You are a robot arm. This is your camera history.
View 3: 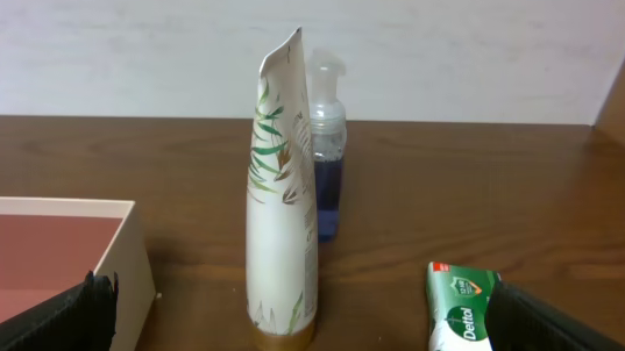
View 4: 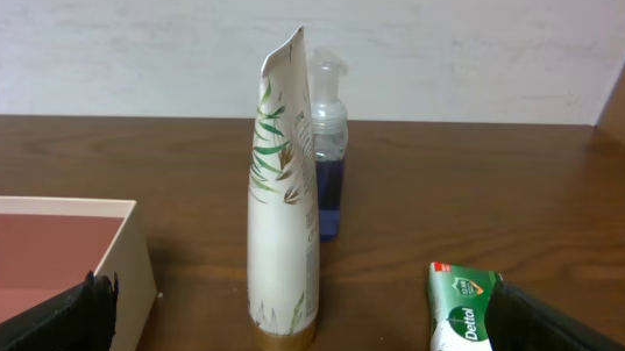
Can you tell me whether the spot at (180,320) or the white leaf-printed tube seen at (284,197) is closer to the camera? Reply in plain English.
Comparing how far the spot at (180,320) and the white leaf-printed tube seen at (284,197) are from the camera, the nearer is the white leaf-printed tube seen at (284,197).
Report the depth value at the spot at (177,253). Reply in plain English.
From where the picture was taken, the spot at (177,253) is about 34 centimetres away.
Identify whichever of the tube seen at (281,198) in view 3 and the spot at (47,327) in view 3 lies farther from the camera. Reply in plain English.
Comparing the spot at (47,327) in view 3 and the tube seen at (281,198) in view 3, the more distant object is the tube seen at (281,198) in view 3.
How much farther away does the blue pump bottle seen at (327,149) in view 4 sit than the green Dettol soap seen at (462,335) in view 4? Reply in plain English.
Seen from the camera, the blue pump bottle seen at (327,149) in view 4 lies further off than the green Dettol soap seen at (462,335) in view 4 by about 6 centimetres.
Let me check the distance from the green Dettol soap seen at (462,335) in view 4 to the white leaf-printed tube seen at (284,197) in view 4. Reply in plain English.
The distance of the green Dettol soap seen at (462,335) in view 4 from the white leaf-printed tube seen at (284,197) in view 4 is about 16 centimetres.
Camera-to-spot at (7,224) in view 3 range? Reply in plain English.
From where the picture was taken, the spot at (7,224) in view 3 is about 27 centimetres away.
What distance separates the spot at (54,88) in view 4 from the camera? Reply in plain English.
The depth of the spot at (54,88) in view 4 is 55 centimetres.
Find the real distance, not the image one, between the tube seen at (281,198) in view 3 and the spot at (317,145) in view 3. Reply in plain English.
As the crow flies, the tube seen at (281,198) in view 3 to the spot at (317,145) in view 3 is 13 centimetres.
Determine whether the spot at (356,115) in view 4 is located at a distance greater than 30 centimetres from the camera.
yes
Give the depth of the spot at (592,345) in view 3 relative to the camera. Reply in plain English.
Measured from the camera, the spot at (592,345) in view 3 is 6 centimetres away.
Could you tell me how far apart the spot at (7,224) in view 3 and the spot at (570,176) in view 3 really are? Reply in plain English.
The direct distance between the spot at (7,224) in view 3 and the spot at (570,176) in view 3 works out to 62 centimetres.
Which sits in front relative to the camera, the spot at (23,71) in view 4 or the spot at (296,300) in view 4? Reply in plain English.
When the spot at (23,71) in view 4 and the spot at (296,300) in view 4 are compared by distance to the camera, the closer is the spot at (296,300) in view 4.
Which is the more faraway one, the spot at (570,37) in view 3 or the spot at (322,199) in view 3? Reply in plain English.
Measured from the camera, the farther of the spot at (570,37) in view 3 and the spot at (322,199) in view 3 is the spot at (570,37) in view 3.
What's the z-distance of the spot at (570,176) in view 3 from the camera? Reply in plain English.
The spot at (570,176) in view 3 is at a depth of 51 centimetres.
